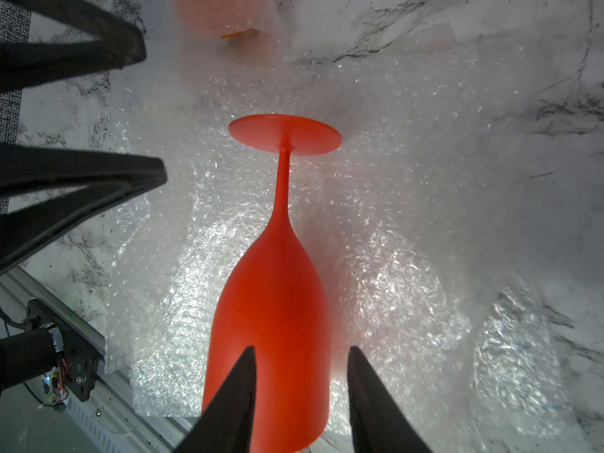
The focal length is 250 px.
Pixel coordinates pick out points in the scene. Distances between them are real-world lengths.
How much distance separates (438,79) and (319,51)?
0.340 ft

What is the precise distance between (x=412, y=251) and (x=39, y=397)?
63.0 cm

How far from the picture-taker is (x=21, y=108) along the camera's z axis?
1.580ft

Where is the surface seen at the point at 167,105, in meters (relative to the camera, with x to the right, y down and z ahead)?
(-0.163, -0.137, 0.304)

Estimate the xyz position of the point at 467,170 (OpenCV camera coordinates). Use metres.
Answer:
(0.115, -0.036, 0.174)

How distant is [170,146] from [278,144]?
7.86 inches

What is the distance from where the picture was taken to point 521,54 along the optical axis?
0.162 meters

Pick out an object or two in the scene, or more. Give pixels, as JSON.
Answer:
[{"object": "red wine glass", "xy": [275, 299]}]

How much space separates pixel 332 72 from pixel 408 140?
8.8 cm

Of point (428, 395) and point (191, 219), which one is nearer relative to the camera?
point (428, 395)

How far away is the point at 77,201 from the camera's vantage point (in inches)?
3.38

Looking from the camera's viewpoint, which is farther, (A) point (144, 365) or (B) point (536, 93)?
(A) point (144, 365)

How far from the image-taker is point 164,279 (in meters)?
0.304

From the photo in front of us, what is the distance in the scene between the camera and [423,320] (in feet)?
0.609

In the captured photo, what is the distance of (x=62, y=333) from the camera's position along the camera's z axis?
391 millimetres

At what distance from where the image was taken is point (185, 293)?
0.944ft

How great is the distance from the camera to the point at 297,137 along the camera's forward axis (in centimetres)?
15.5

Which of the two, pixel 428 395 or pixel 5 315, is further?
pixel 5 315
